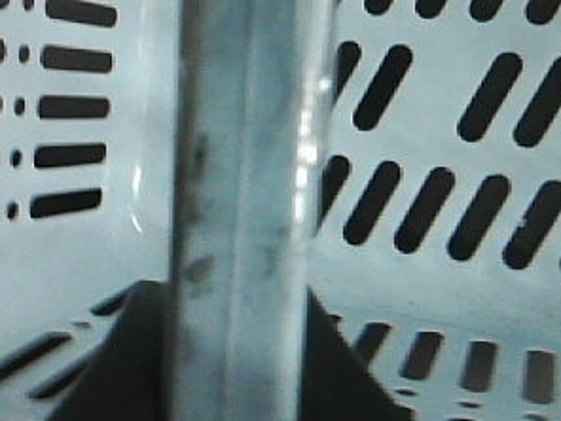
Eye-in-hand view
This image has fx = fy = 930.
- In the actual world, the point at [243, 291] is how far from the point at [82, 236] in cm? Reply in plain English.
- It comes to 24.0cm.
- I want to know how far the point at [243, 291] is from the camera. Use cm. Reply in plain English.
- About 8.7cm from the camera.
- quick check: the point at [347, 294] or the point at [273, 139] closer to cam? Reply in plain English.
- The point at [273, 139].
- Which is at a greater distance from the camera, the point at [217, 173] or the point at [82, 236]? Reply in plain English.
- Probably the point at [82, 236].
- How distant is the point at [347, 294] from the point at [217, 173] in cm? Reply in plain English.
- Around 23.6cm.
- How far is the point at [359, 93] located from the point at [273, 139] in cm? Reply in plain English.
- They're about 23.6cm apart.
- Camera distance of the point at [25, 308] in cm? Reply in plain English.
- The camera is 27.7cm from the point at [25, 308].
